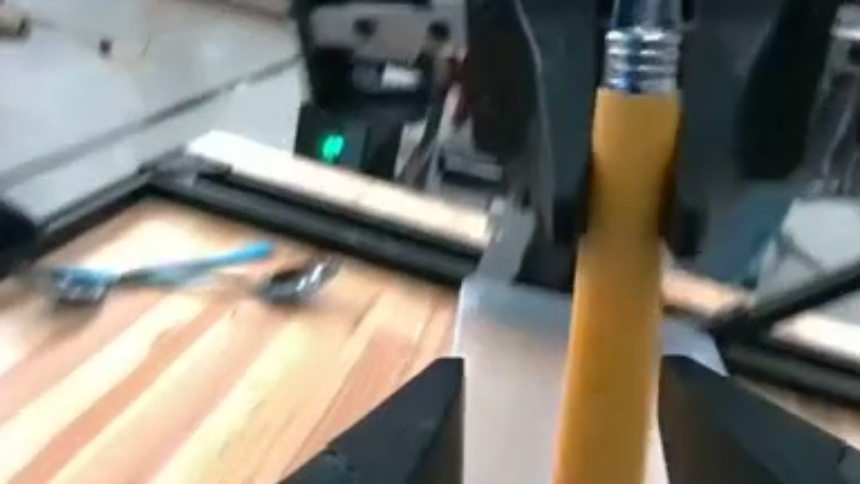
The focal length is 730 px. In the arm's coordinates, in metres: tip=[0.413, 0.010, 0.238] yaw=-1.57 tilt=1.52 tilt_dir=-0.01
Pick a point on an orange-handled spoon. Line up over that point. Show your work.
Orange-handled spoon: pixel (614, 283)
Spot straight below the gripper: below the image
Error right in the image ≈ 0.006 m
Error up in the image ≈ 0.020 m
Image right, in the arm's axes = (cos(yaw), sin(yaw)) = (cos(-1.57), sin(-1.57)) = (0.001, -1.000)
Image up, in the arm's axes = (-sin(yaw), cos(yaw)) = (1.000, 0.001)
Move = error right · image right + error up · image up = 0.006 · (0.001, -1.000) + 0.020 · (1.000, 0.001) = (0.020, -0.006) m
New position = tip + move = (0.413, 0.010) + (0.020, -0.006) = (0.433, 0.004) m
Distance to move = √(0.020² + (-0.006)²) = 0.021 m
Lined up before the move (within 0.02 m)? 0.021 ≥ 0.02, so no
